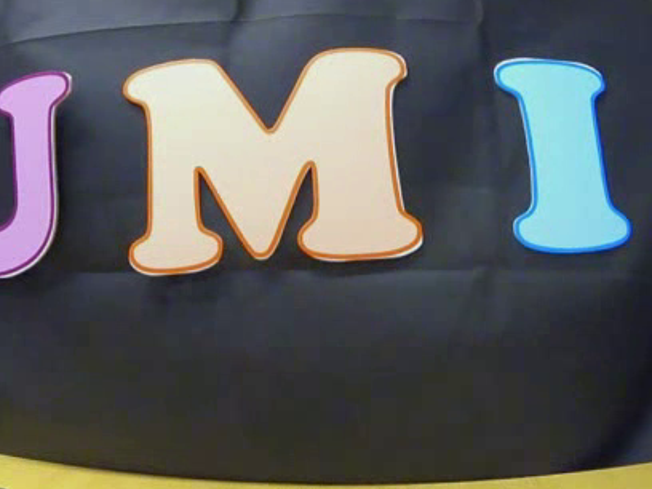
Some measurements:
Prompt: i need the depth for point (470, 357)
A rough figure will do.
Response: 0.60 m

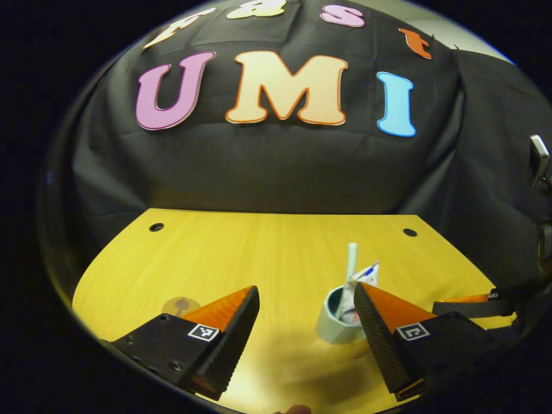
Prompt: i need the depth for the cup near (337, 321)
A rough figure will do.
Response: 0.16 m

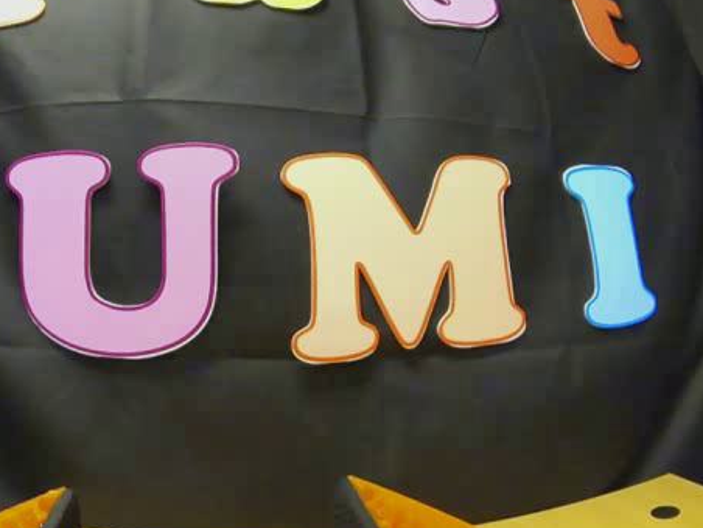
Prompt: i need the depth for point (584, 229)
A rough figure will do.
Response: 0.74 m

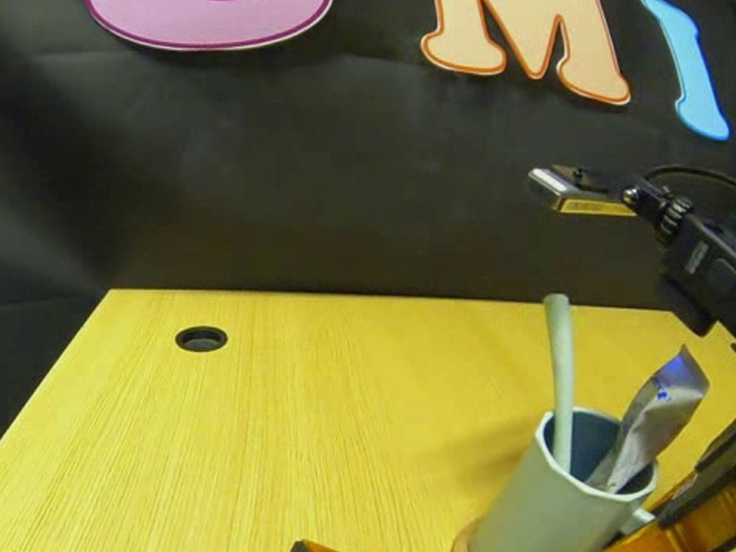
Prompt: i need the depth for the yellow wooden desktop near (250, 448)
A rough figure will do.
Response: 0.33 m

